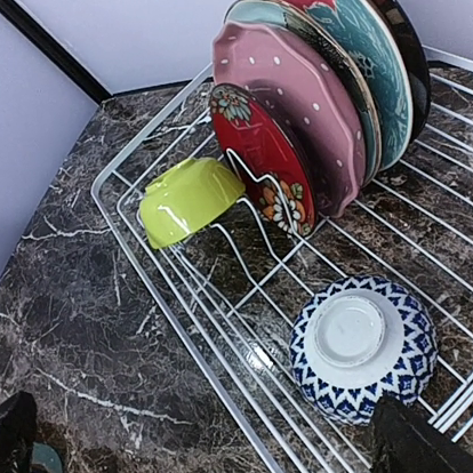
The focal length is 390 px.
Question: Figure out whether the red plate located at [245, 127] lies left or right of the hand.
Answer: The red plate located at [245, 127]? right.

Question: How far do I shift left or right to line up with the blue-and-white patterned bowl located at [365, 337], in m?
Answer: About 0.10m right.

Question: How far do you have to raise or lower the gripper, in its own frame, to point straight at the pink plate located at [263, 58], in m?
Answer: Go 0.08m up.

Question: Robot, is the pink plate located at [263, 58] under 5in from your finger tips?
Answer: No

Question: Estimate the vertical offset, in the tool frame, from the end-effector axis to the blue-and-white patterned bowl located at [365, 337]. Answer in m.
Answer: Go 0.07m down.

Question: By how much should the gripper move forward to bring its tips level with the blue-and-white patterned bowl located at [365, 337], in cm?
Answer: The blue-and-white patterned bowl located at [365, 337]: 11cm.

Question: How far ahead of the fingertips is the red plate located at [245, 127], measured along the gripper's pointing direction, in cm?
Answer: 31cm more.

